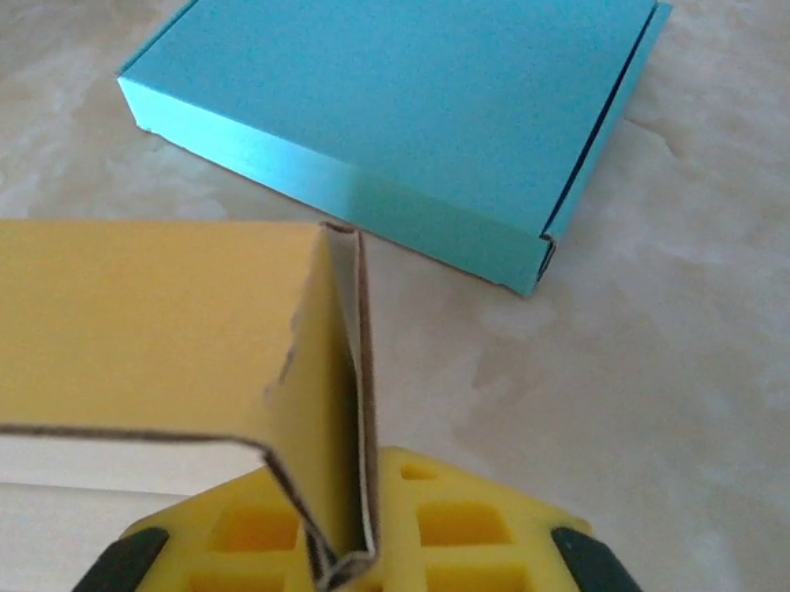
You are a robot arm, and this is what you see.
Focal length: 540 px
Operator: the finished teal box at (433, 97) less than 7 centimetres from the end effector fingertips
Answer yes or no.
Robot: no
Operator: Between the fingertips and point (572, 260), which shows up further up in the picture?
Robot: point (572, 260)
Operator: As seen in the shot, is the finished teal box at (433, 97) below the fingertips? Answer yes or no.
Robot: no
